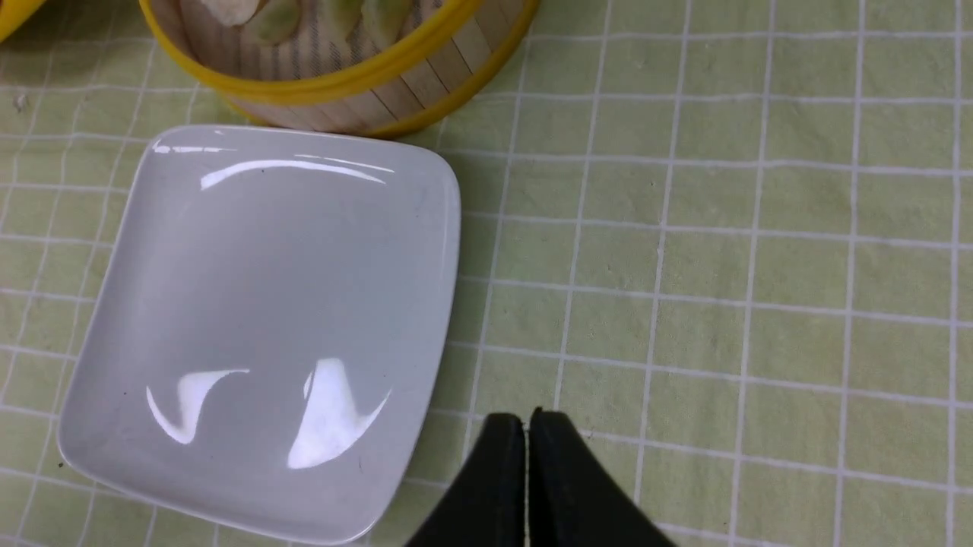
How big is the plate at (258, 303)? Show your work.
Physical size ≈ 24.0 cm
Edges: (210, 520), (330, 136)
Apparent size = sqrt((330 - 210)^2 + (520 - 136)^2) = 402 px
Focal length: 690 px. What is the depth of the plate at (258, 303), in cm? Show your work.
Distance = focal length * physical size / apparent size = 690 * 24.0 / 402 = 41.2 cm
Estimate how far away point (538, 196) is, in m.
0.406
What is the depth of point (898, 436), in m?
0.329
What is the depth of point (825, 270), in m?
0.354
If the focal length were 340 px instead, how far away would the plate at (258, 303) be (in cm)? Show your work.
Distance = focal length * physical size / apparent size = 340 * 24.0 / 402 = 20.3 cm
